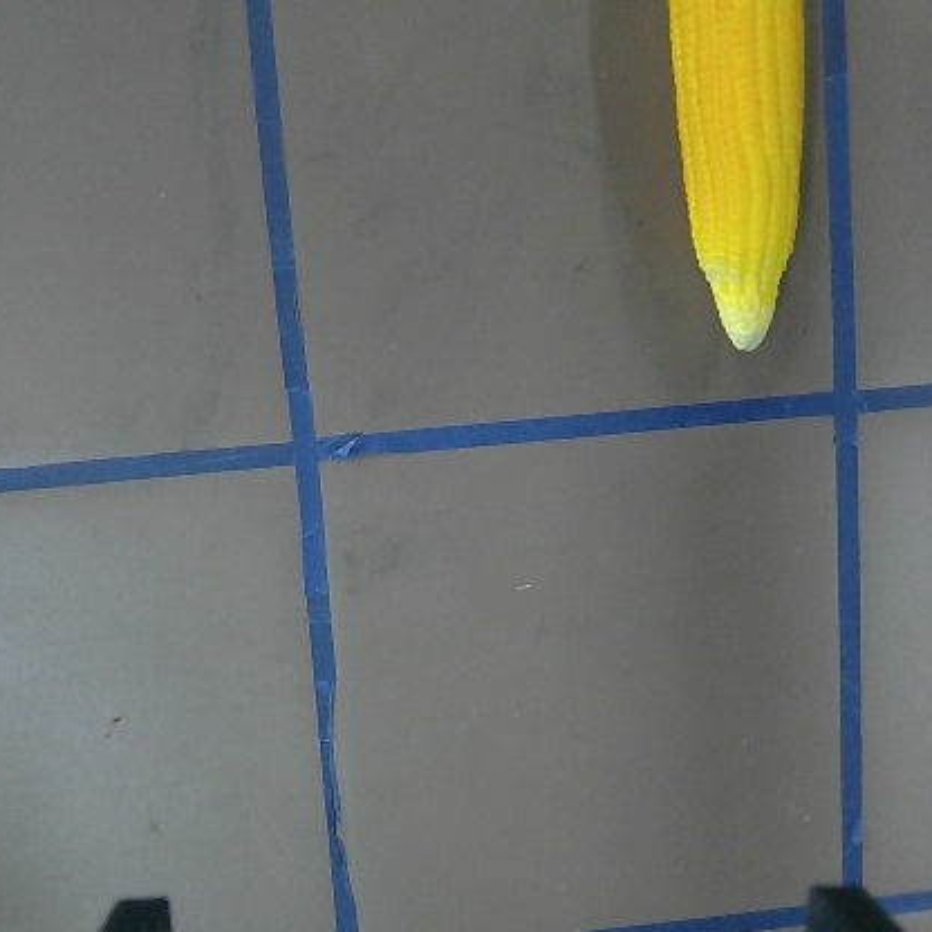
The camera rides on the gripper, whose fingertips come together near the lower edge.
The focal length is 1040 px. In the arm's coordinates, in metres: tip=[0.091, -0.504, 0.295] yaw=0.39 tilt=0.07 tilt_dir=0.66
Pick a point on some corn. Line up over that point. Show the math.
Corn: at (738, 50)
Spot straight below the gripper: (395, 614)
Error right in the picture: about 0.131 m
Error up in the picture: about 0.218 m
Picture right, in the arm's axes = (cos(yaw), sin(yaw)) = (cos(0.39), sin(0.39)) = (0.925, 0.380)
Picture up, in the arm's axes = (-sin(yaw), cos(yaw)) = (-0.380, 0.925)
Move = error right * picture right + error up * picture up = 0.131 * (0.925, 0.380) + 0.218 * (-0.380, 0.925) = (0.038, 0.251) m
Target = tip + move = (0.091, -0.504) + (0.038, 0.251) = (0.129, -0.253) m
Distance to move = sqrt(0.038^2 + 0.251^2) = 0.254 m
Lined up before the move (within 0.02 m)? 0.254 >= 0.02, so no
